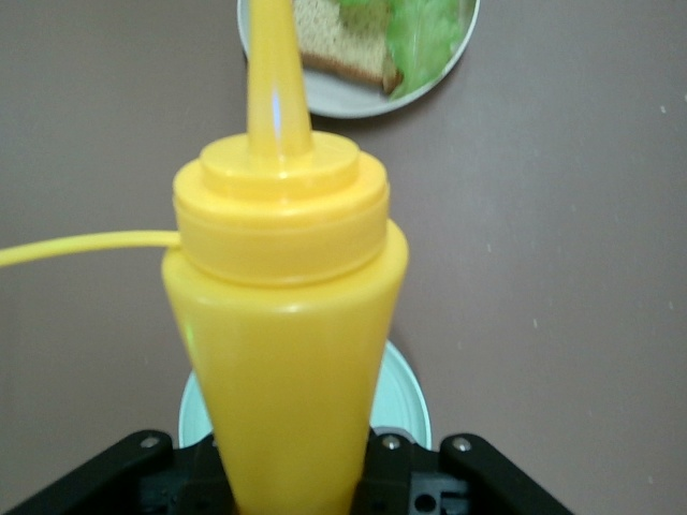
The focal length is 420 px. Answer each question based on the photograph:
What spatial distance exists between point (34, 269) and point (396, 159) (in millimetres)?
349

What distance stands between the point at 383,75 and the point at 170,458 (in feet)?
1.030

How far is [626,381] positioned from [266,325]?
348 mm

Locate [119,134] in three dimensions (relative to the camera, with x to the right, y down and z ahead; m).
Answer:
(-0.211, -0.116, 0.384)

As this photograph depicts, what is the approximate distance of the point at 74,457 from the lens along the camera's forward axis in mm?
367

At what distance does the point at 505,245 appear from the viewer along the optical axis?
0.332 m

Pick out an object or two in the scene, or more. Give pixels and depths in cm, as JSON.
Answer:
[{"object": "beige plate", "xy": [354, 99], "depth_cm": 34.0}, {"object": "bottle", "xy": [284, 354], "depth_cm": 6.3}]

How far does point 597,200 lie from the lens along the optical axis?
1.068 ft

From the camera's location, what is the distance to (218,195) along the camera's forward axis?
2.46 inches

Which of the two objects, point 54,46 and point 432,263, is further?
point 54,46

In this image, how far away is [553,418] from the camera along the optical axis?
31.8 cm

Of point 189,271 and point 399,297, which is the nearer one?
point 189,271

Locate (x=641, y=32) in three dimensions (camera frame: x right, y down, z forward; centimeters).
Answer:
(23.7, -18.2, 33.1)

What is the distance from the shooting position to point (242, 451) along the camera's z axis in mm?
79

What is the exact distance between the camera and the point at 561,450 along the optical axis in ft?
1.034

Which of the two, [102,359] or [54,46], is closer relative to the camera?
[102,359]

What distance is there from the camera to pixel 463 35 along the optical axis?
1.060ft

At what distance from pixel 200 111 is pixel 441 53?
0.216 meters
